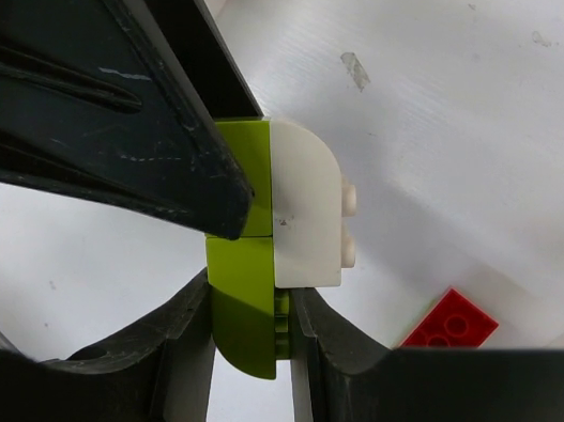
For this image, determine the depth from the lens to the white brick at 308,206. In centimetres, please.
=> 11.5 cm
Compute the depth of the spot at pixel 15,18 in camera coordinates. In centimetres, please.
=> 8.7 cm
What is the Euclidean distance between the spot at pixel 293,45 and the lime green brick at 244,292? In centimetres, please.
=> 25.1 cm
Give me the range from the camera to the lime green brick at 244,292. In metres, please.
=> 0.121 m
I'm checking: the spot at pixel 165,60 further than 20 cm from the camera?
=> no
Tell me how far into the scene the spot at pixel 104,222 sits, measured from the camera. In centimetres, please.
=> 37.7 cm
